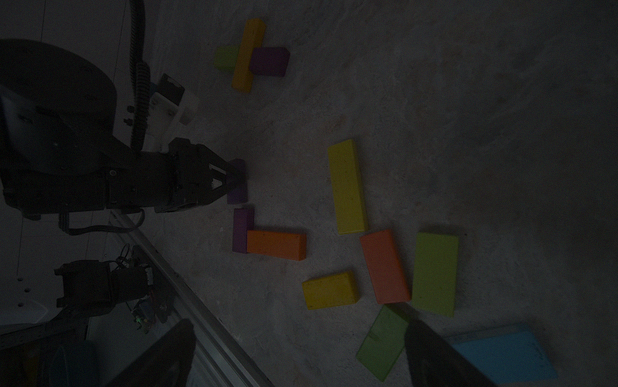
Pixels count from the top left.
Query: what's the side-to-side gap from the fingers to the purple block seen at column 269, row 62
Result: Left by 1.7 inches
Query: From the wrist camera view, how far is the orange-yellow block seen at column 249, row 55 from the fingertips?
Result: 13.8 inches
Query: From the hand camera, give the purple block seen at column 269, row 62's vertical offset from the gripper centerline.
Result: Up by 4.7 inches
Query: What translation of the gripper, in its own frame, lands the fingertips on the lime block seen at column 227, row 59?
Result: Left by 4.7 inches, up by 5.0 inches and forward by 13.6 inches
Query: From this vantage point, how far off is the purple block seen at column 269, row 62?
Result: 11.7 inches
